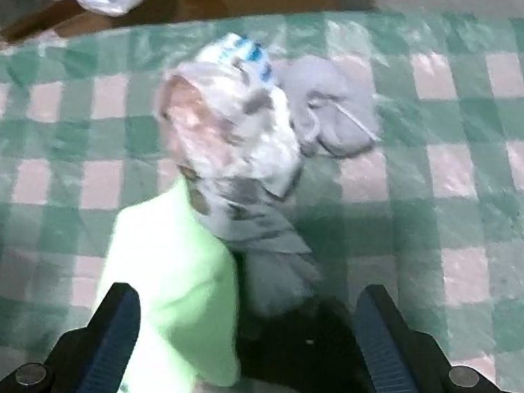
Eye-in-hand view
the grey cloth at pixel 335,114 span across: 2 inches
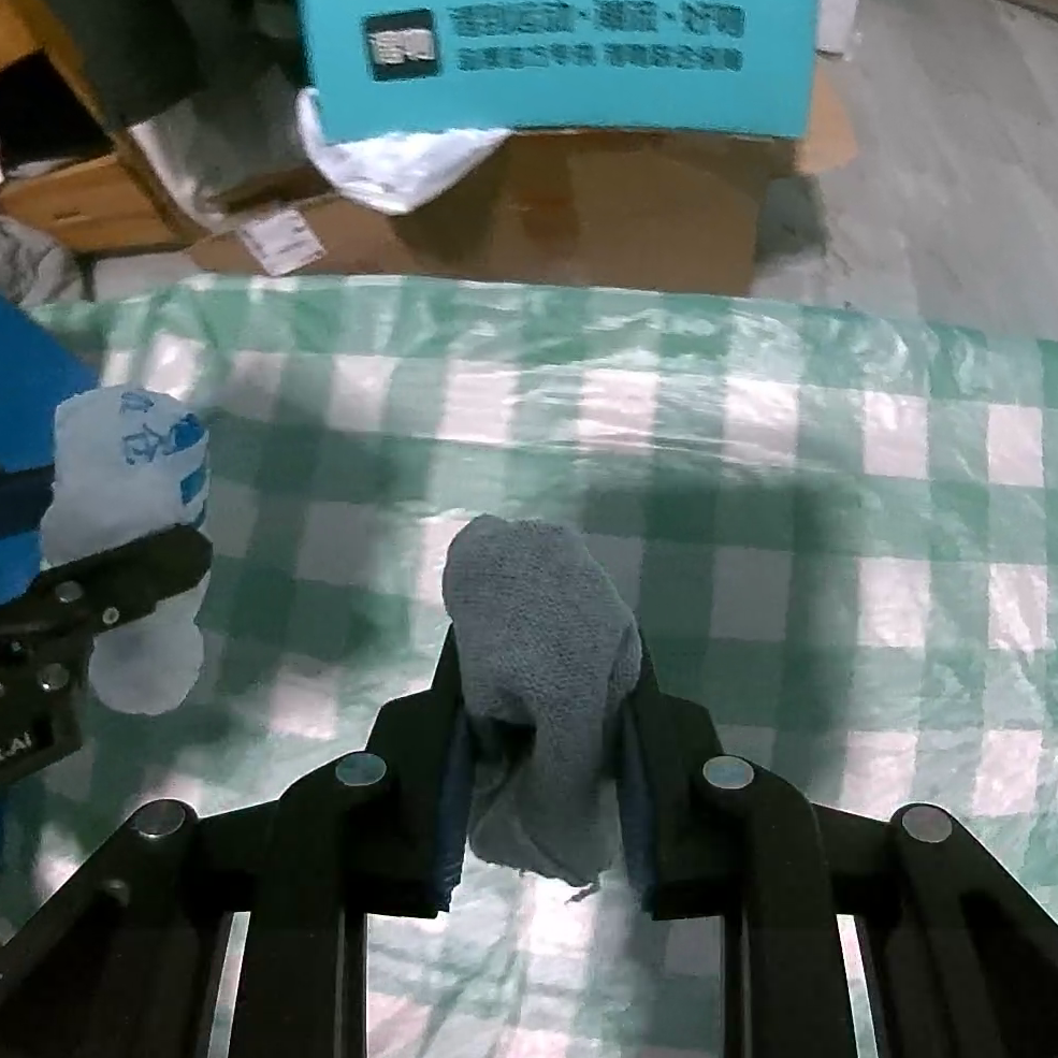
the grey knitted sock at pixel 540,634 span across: 1 inch
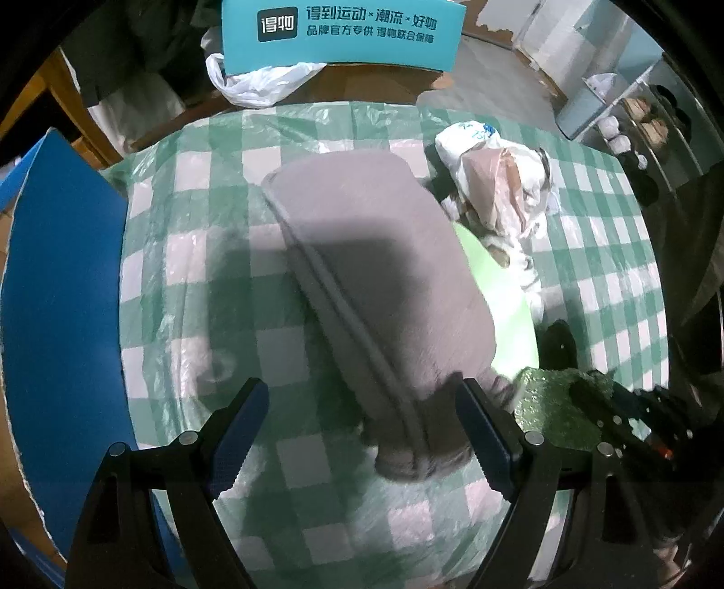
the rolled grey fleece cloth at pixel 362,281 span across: 3 inches
